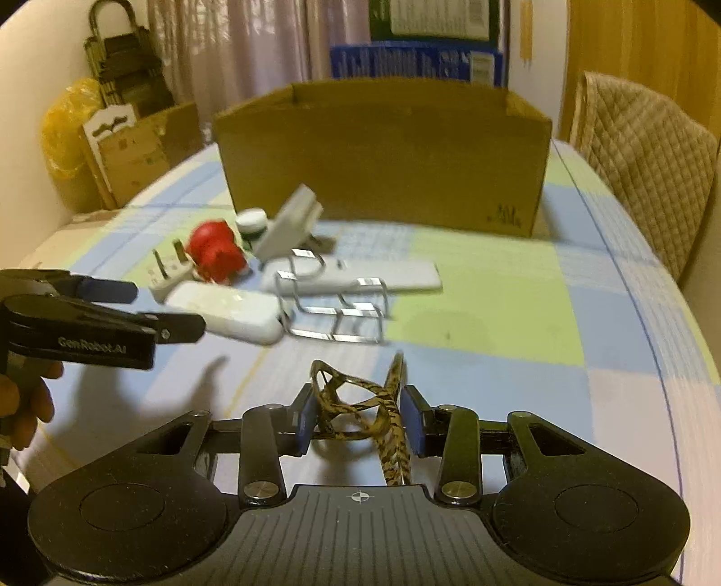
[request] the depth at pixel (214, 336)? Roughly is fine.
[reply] It's 24 centimeters away.
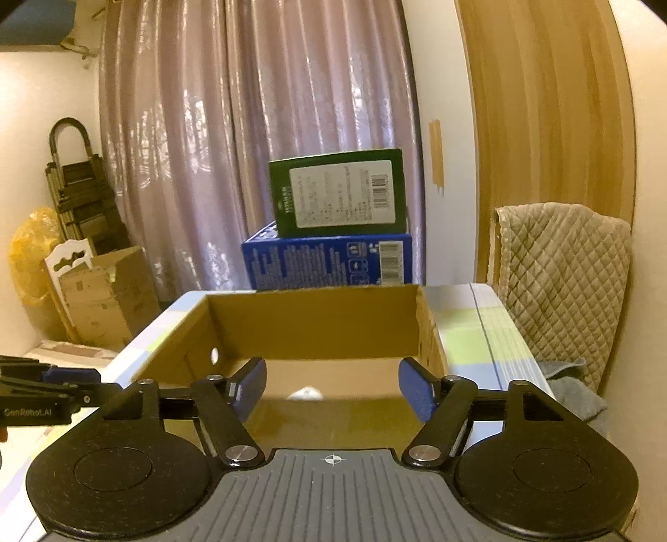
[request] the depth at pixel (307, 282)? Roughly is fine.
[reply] It's 51 centimeters away.
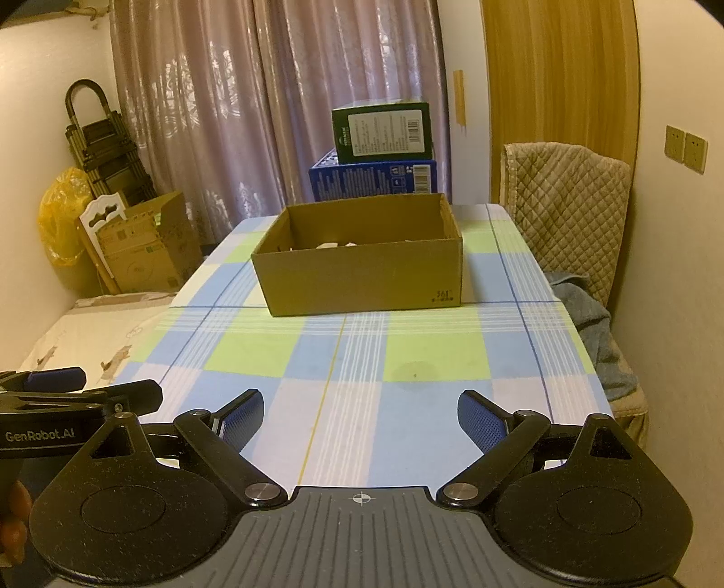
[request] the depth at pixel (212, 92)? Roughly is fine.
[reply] It's 140 centimeters away.
